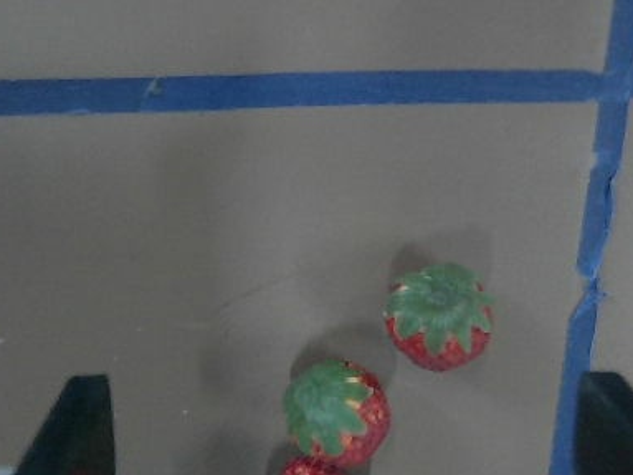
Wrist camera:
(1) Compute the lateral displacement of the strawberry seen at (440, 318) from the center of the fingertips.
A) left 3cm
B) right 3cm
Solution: B)
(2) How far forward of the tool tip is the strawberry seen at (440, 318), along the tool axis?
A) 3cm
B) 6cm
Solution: B)
